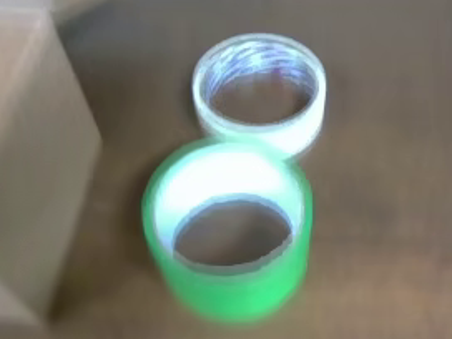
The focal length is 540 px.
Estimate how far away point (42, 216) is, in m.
0.294
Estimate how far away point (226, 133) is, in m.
0.356
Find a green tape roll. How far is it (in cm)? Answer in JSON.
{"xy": [218, 171], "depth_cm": 31.9}
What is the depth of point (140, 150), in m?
0.362
